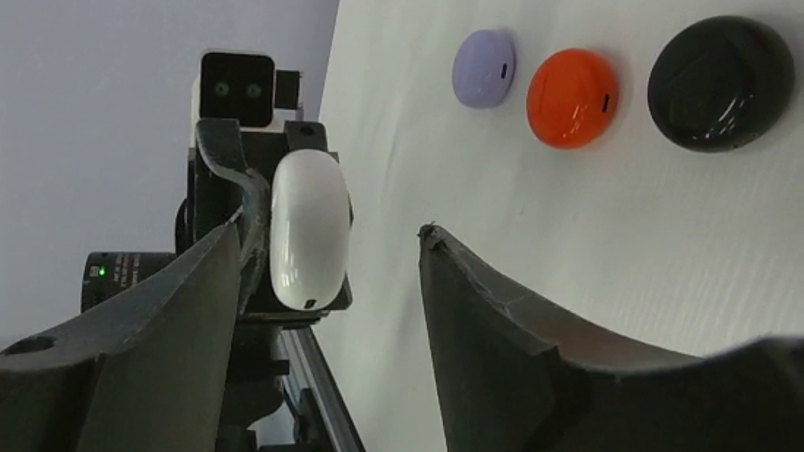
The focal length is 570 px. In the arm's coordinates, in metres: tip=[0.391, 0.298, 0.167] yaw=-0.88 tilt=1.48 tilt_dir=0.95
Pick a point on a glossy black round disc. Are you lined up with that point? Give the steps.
Glossy black round disc: pixel (721, 82)
Spot straight below the gripper: (746, 278)
Offset right in the picture ≈ 0.025 m, after correcting for the viewing angle (in raw pixels, the point is left of the landing spot)
Offset up in the picture ≈ 0.061 m
Picture right, in the arm's axes = (cos(yaw), sin(yaw)) = (cos(-0.88), sin(-0.88)) = (0.637, -0.771)
Picture up, in the arm's axes = (-sin(yaw), cos(yaw)) = (0.771, 0.637)
Move = offset right × picture right + offset up × picture up = 0.025 × (0.637, -0.771) + 0.061 × (0.771, 0.637) = (0.063, 0.020) m
Target = tip + move = (0.391, 0.298) + (0.063, 0.020) = (0.454, 0.318) m
Length of the move = √(0.063² + 0.020²) = 0.066 m
Lined up (within 0.02 m)? 0.066 ≥ 0.02, so no
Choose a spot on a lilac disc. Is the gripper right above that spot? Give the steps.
Lilac disc: pixel (484, 63)
Spot straight below the gripper: (746, 278)
Offset right in the picture ≈ -0.102 m
Offset up in the picture ≈ 0.149 m
Picture right, in the arm's axes = (cos(yaw), sin(yaw)) = (cos(-0.88), sin(-0.88)) = (0.637, -0.771)
Picture up, in the arm's axes = (-sin(yaw), cos(yaw)) = (0.771, 0.637)
Move = offset right × picture right + offset up × picture up = -0.102 × (0.637, -0.771) + 0.149 × (0.771, 0.637) = (0.050, 0.174) m
Target = tip + move = (0.391, 0.298) + (0.050, 0.174) = (0.441, 0.472) m
Length of the move = √(0.050² + 0.174²) = 0.181 m
Lined up (within 0.02 m)? 0.181 ≥ 0.02, so no
